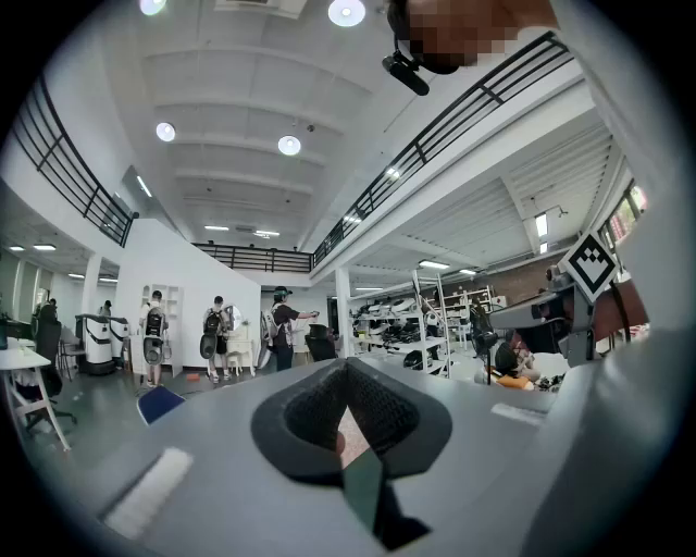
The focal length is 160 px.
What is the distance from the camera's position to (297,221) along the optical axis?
25.185 ft

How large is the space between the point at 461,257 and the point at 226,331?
246.87 inches

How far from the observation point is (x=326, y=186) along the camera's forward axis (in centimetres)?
524.4

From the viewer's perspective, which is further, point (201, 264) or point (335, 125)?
point (335, 125)

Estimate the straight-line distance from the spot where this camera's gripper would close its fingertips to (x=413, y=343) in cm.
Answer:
242.3

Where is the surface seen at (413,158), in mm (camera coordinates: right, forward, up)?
(1108, 2277, 1978)

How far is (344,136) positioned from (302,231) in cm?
476.0

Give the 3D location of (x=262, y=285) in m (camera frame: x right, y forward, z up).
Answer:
(-2.797, 5.063, -0.296)

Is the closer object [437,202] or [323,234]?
[437,202]

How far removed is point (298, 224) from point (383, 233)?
21.494 ft

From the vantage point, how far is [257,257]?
522.6cm

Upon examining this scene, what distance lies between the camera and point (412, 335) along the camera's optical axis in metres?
2.19

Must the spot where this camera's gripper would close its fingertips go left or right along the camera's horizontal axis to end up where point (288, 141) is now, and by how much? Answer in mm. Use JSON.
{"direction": "left", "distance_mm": 1302}

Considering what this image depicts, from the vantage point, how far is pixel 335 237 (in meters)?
4.66

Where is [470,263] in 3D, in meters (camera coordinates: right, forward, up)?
(3.908, 4.494, 0.409)

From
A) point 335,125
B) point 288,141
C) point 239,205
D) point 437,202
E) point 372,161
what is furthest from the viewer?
point 239,205

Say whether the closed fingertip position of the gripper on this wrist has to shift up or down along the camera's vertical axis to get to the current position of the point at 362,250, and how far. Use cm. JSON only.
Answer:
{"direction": "up", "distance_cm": 53.4}

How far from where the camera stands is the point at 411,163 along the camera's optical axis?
229.4 centimetres

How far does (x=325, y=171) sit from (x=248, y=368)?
6397 millimetres

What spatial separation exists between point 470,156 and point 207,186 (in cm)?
758.5

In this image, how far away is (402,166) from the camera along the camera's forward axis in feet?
8.17

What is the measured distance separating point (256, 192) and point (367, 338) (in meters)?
6.46

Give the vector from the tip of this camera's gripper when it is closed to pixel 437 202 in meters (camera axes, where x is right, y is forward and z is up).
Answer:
(1.044, 1.566, 0.914)

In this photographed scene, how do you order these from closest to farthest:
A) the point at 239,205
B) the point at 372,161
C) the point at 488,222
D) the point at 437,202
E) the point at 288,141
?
1. the point at 437,202
2. the point at 488,222
3. the point at 288,141
4. the point at 372,161
5. the point at 239,205

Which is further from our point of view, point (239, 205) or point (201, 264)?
point (239, 205)

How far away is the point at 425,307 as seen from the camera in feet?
6.42

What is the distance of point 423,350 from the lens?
181.3cm
